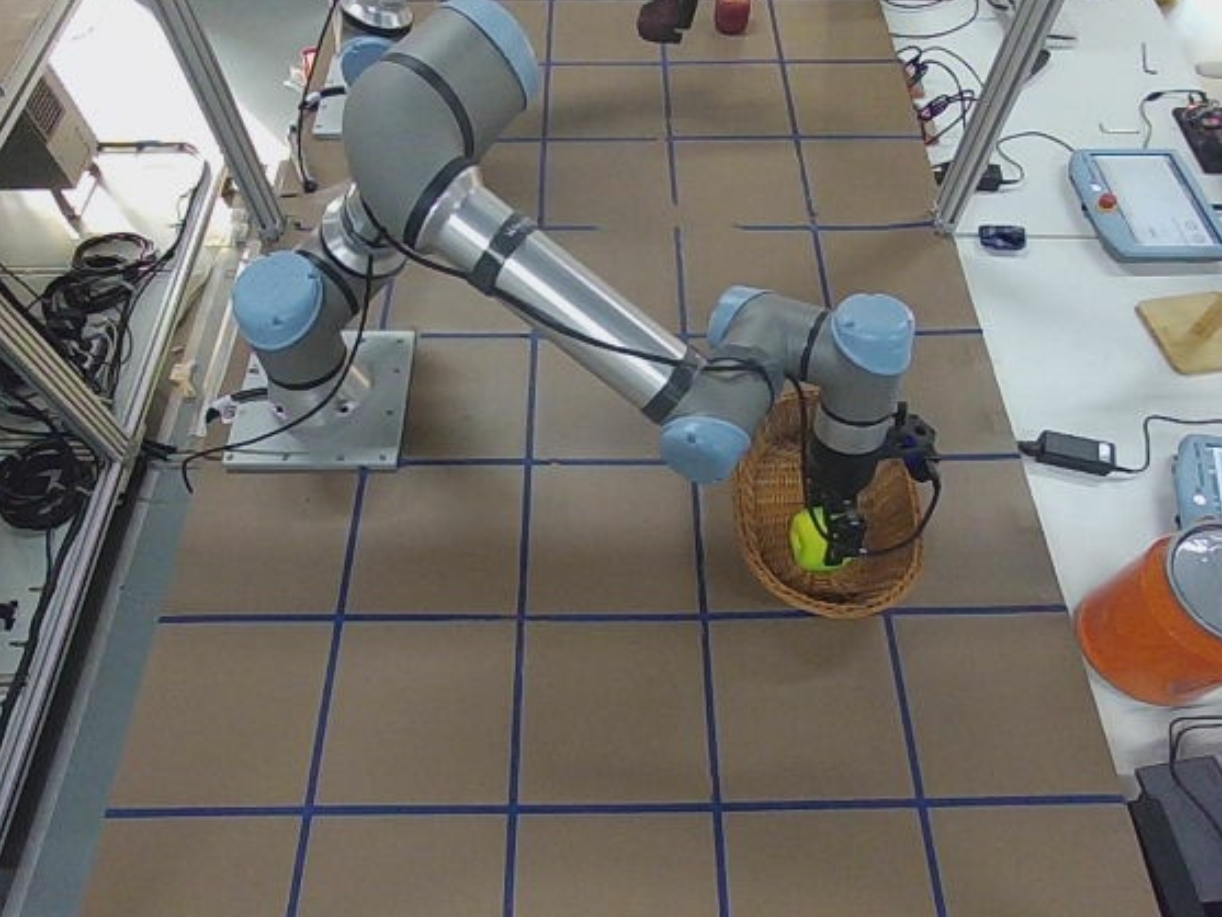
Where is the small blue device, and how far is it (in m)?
(992, 235), 1.498 m
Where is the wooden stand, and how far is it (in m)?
(1203, 332), 1.367 m
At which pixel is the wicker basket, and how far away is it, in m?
(773, 481), 1.144 m
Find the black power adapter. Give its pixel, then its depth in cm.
(1082, 453), 125.0 cm
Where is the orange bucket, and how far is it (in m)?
(1181, 615), 0.928 m
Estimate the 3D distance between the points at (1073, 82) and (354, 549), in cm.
179.1
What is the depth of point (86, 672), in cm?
186.7
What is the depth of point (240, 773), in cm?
96.7
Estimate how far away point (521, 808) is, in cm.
94.6
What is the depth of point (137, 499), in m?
2.071
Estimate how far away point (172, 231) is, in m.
2.358
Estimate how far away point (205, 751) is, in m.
0.980
